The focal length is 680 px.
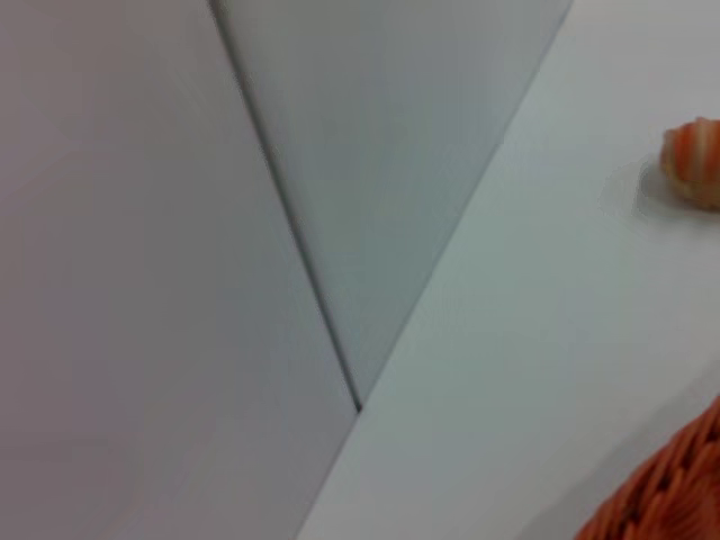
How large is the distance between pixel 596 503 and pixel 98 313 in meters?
0.237

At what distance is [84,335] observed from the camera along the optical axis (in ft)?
0.639

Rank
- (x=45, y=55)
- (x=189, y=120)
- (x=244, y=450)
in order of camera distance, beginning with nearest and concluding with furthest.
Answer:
1. (x=45, y=55)
2. (x=189, y=120)
3. (x=244, y=450)

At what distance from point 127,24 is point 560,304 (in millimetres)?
286

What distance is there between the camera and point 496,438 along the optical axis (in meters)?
0.345

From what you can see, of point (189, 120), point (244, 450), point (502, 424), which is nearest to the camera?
point (189, 120)

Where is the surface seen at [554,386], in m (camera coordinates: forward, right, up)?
(0.358, 0.105, -0.059)

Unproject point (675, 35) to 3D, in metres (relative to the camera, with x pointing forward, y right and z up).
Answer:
(0.541, 0.253, 0.186)

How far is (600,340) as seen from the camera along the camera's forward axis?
371mm

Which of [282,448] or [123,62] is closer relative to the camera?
[123,62]

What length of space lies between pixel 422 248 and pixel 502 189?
0.095 metres

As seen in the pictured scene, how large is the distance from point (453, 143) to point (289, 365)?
0.193 metres

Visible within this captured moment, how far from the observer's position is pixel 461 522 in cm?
32.1

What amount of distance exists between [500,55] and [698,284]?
0.639ft

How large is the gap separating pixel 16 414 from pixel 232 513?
4.80 inches

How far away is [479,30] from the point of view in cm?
42.1

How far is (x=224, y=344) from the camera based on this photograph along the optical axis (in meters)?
0.252

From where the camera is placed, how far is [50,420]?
190 mm

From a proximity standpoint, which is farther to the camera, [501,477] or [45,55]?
[501,477]

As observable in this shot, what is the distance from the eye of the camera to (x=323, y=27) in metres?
0.265

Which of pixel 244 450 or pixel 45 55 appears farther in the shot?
pixel 244 450

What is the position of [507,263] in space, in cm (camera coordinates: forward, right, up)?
(42.1, 9.5, 0.6)

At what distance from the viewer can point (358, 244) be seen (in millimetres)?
330
